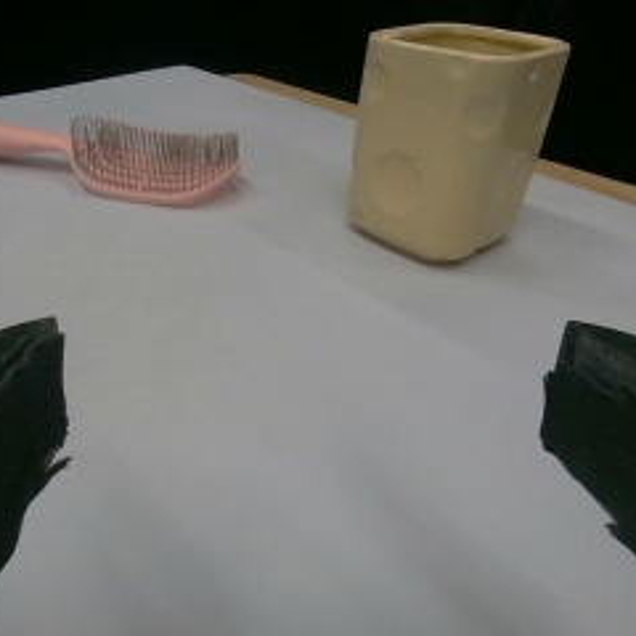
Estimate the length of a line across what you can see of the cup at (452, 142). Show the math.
Actual size ~ 9.7 cm
Endpoints: (356, 128), (537, 156)
Size in pixels = sqrt((537 - 356)**2 + (156 - 128)**2) = 183 px
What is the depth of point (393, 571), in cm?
17.2
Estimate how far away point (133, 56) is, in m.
1.32
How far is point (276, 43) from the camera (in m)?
1.54
